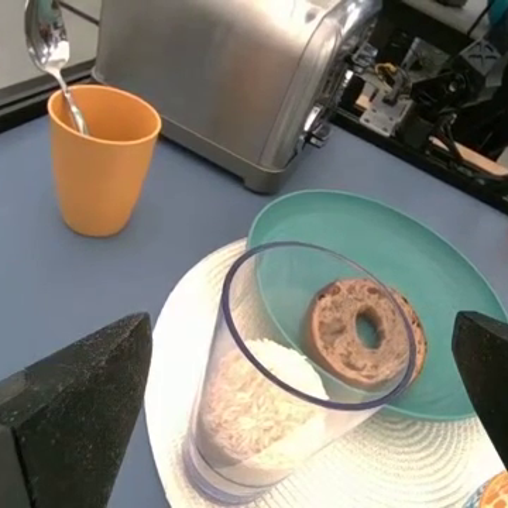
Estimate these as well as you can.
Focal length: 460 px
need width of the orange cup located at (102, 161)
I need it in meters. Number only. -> 0.071
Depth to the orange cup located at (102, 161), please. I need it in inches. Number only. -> 12.8
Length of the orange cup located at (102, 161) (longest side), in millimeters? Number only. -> 120
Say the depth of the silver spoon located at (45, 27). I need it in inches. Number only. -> 12.0
